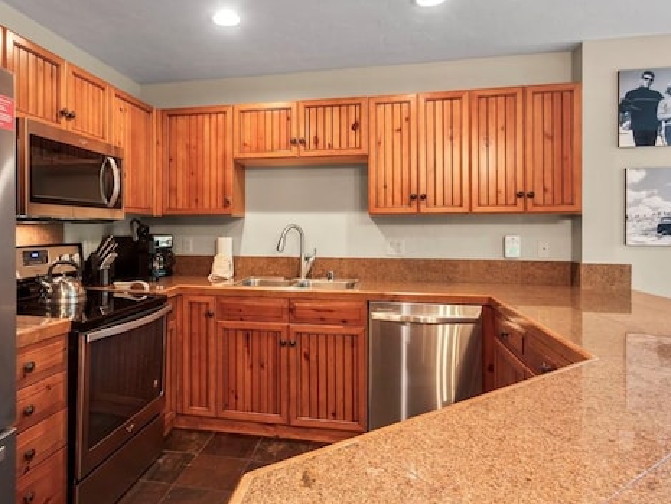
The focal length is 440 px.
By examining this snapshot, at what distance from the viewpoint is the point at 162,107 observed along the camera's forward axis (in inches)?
130

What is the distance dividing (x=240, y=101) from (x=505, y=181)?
6.27 feet

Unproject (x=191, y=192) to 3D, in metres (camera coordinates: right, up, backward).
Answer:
(-1.04, 0.43, -3.07)

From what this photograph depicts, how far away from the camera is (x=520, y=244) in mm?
3079

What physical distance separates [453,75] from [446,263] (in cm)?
127

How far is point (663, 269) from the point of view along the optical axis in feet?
9.36

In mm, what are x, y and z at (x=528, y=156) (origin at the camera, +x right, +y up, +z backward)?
(1177, 593, -2867)

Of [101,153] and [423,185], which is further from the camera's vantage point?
[423,185]

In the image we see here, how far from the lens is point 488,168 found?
290cm

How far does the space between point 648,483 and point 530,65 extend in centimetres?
291

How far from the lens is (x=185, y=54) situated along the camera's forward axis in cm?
272

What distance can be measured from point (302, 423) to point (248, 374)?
0.43 metres

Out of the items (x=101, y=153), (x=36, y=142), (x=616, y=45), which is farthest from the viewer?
(x=616, y=45)

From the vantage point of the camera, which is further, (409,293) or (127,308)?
(409,293)

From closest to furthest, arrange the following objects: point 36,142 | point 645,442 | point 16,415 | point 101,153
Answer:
point 645,442 < point 16,415 < point 36,142 < point 101,153

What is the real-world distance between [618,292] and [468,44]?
5.58 feet

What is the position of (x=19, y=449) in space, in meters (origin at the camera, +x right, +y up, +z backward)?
(-1.12, -0.70, -1.48)

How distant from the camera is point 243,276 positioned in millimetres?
3265

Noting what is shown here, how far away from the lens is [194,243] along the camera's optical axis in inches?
131

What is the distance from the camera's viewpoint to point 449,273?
10.3ft

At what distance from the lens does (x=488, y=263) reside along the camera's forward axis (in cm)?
311

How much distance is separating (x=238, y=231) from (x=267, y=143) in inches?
28.8

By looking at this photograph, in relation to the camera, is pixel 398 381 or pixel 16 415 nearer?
pixel 16 415
